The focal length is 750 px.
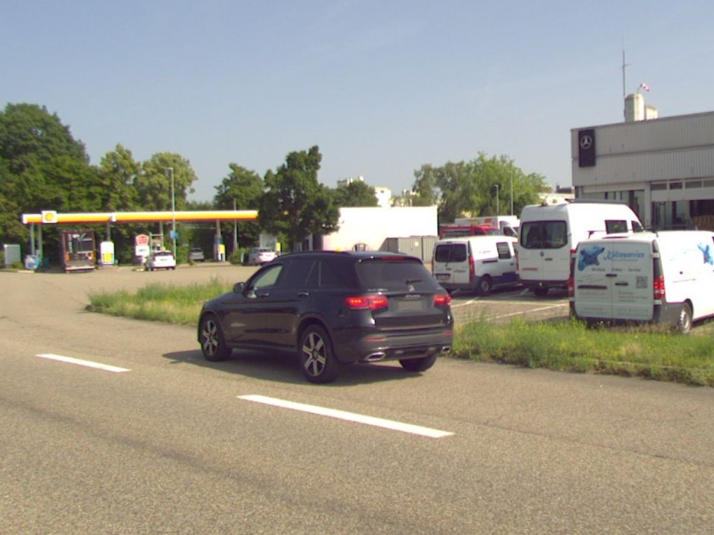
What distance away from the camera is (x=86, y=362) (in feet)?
40.7

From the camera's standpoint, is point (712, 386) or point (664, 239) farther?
point (664, 239)

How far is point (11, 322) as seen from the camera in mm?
21702

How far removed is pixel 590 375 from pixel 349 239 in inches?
2314

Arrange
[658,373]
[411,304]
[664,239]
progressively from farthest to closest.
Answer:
1. [664,239]
2. [658,373]
3. [411,304]

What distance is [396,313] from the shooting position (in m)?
8.28

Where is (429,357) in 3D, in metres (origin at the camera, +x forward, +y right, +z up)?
(8.21, 0.82, -0.96)

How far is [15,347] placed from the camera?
14998 millimetres

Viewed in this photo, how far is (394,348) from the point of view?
27.5 feet

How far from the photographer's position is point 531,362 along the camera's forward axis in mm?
10722

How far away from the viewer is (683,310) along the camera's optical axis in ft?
40.0

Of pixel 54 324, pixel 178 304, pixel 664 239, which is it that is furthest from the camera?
pixel 178 304

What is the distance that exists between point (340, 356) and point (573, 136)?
44250 mm

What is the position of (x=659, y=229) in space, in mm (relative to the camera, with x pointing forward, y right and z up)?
(14101, 5945, 729)

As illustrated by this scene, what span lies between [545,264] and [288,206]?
150ft

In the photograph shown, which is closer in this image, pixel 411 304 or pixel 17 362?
pixel 411 304

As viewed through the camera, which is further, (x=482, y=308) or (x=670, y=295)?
(x=670, y=295)

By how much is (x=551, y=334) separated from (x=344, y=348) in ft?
13.1

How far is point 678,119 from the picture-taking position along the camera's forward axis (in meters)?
44.1

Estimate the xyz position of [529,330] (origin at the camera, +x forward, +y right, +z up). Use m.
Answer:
(10.92, 2.59, -0.91)

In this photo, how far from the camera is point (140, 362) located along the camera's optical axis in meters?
12.5

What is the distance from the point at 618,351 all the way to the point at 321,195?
55.3 meters

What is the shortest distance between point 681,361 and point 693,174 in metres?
38.5
